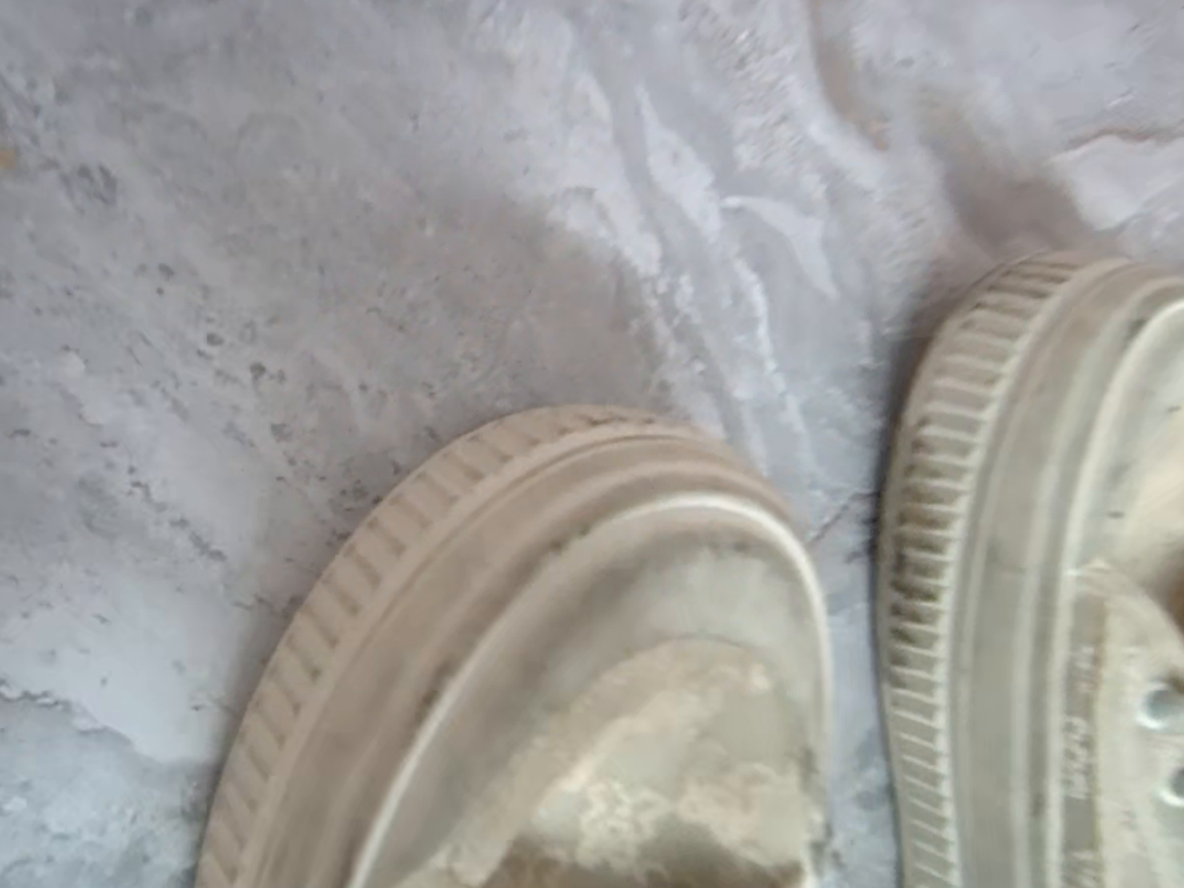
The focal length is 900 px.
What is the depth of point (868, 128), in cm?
21.5
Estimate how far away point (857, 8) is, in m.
0.21
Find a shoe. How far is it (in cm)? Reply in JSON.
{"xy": [517, 832], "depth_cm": 12.2}
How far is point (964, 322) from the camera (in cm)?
20.4
